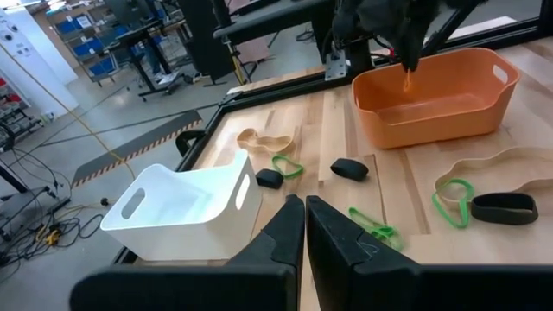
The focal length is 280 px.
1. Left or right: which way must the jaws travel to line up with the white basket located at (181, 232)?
Left
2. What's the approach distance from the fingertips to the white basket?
~0.182 m
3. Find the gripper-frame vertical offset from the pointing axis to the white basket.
Down: 0.140 m
